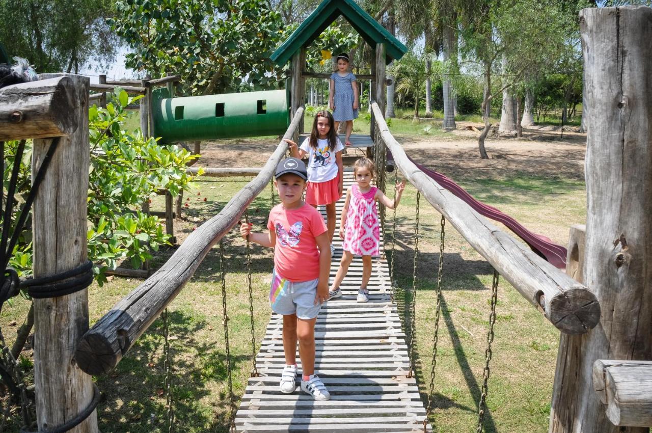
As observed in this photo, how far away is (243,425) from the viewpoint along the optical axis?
3.34m

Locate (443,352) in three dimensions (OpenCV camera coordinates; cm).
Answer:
(119, 138, 575)

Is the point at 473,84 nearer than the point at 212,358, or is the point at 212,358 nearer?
the point at 212,358

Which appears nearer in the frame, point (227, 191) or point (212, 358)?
point (212, 358)

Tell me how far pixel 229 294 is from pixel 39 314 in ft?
18.1

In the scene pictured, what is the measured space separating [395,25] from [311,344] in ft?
92.3

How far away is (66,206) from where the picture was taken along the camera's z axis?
1792 millimetres

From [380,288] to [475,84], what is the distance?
19957mm

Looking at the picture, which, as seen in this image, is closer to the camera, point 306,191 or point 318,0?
point 306,191

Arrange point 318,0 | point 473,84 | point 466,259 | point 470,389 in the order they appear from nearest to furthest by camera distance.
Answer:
point 470,389
point 466,259
point 473,84
point 318,0

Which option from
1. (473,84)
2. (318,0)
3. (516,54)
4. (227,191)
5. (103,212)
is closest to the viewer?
(103,212)

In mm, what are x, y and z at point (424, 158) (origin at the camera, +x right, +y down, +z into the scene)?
(3394, -2001, 19594)

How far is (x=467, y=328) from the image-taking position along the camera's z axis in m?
6.35

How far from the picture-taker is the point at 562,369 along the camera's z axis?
2154mm

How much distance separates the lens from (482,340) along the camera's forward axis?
6078mm

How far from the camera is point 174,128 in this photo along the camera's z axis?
28.5 ft

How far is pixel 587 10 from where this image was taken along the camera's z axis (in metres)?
2.12

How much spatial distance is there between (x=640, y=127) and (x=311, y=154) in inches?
161

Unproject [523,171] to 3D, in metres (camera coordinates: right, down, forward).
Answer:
(6.25, -1.42, 17.89)

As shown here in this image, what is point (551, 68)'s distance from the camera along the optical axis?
18797 millimetres

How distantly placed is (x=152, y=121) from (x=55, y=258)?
7.08 m

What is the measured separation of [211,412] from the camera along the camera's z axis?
4582mm

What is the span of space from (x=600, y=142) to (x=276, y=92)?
7.07m
